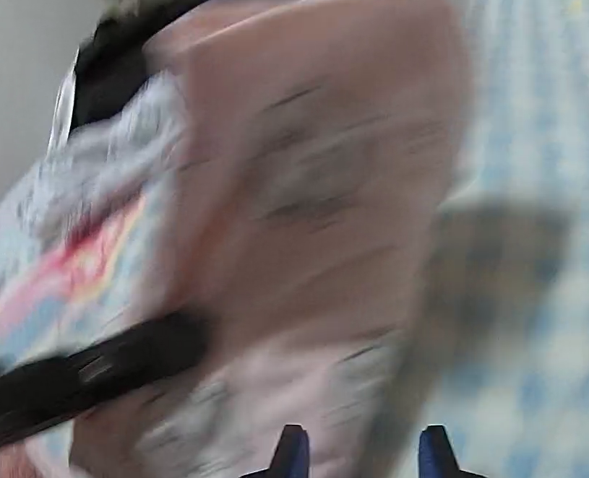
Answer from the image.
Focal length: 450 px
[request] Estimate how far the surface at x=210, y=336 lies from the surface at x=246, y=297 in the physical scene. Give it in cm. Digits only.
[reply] 1.7
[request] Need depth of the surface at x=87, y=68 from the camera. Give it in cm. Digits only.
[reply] 52.2
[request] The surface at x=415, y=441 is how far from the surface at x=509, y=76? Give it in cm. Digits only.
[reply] 24.2
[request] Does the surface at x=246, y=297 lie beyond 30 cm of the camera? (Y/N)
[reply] N
